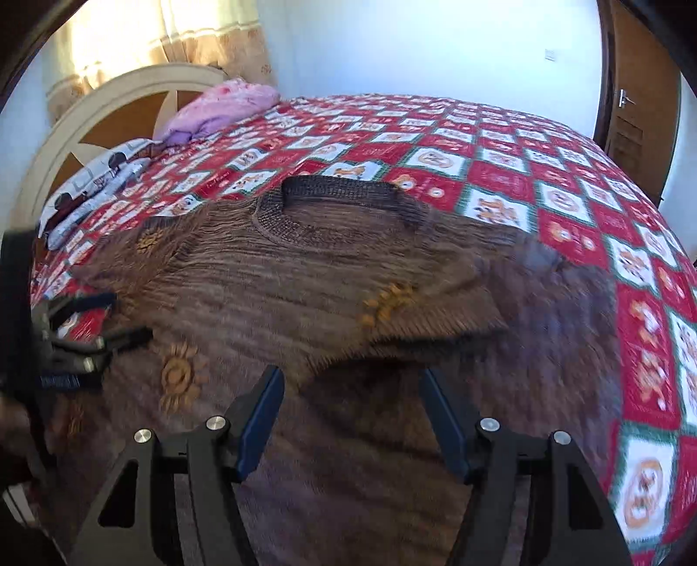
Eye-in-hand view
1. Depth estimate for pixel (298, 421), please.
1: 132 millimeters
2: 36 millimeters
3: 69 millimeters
1
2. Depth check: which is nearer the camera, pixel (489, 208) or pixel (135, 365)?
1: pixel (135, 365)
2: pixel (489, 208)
1
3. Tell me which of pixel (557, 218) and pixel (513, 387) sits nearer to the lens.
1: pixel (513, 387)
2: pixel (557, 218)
1
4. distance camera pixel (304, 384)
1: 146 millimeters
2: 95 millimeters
1
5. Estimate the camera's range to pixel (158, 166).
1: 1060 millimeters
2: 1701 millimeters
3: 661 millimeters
3
